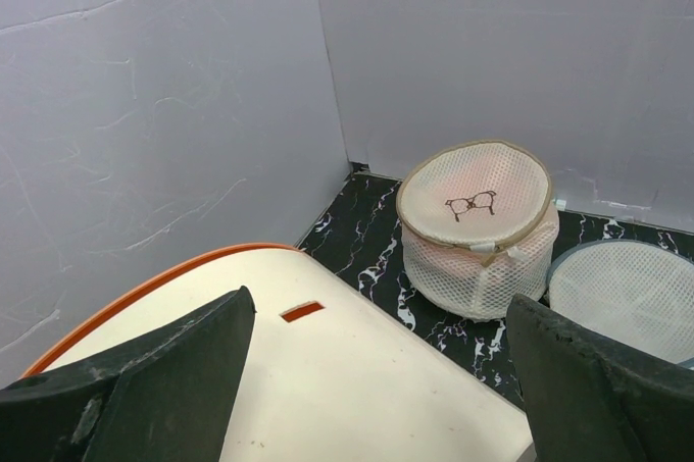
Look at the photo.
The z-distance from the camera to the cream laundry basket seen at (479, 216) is 0.464 m.
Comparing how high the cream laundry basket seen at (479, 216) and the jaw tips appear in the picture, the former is higher.
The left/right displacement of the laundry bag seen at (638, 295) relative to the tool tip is 0.259 m to the right.
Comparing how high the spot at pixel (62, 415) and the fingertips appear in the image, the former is lower.
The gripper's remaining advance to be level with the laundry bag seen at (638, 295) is 0.169 m.
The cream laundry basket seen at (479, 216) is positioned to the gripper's right.
